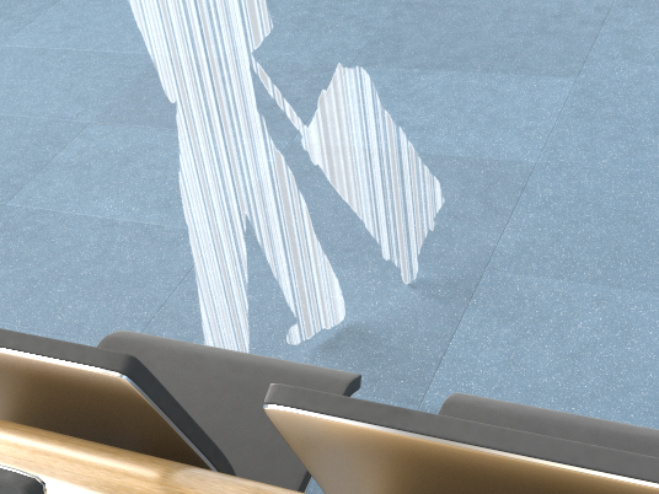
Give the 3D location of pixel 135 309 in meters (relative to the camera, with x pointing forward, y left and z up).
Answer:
(2.73, 0.49, -0.16)

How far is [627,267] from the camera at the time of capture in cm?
263

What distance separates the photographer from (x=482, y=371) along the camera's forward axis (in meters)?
2.39

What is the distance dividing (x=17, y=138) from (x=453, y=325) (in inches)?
69.8

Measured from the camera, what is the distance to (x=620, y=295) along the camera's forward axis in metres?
2.55

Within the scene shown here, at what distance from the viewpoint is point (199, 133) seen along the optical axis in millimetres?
2091

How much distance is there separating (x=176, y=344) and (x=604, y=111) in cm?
174

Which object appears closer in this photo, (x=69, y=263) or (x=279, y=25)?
(x=69, y=263)

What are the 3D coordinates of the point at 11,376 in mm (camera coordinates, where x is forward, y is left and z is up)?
(1297, 387, -157)

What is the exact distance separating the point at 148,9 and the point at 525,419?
95 centimetres

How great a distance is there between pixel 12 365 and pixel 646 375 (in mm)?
1493

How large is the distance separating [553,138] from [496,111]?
24 cm

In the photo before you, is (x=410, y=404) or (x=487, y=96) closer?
(x=410, y=404)

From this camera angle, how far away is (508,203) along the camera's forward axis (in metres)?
2.91

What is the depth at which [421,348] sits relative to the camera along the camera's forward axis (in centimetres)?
248

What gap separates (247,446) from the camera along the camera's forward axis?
68.4 inches

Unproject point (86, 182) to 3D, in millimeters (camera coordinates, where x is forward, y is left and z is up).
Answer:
(3287, 738, 197)

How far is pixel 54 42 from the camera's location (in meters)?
4.19

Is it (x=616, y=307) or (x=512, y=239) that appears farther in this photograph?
(x=512, y=239)

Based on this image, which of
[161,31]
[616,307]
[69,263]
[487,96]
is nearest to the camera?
[161,31]

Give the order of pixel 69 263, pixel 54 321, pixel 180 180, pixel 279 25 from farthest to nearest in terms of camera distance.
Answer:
pixel 279 25 > pixel 69 263 > pixel 54 321 > pixel 180 180

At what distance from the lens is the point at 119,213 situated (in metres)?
3.12

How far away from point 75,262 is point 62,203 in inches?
13.0
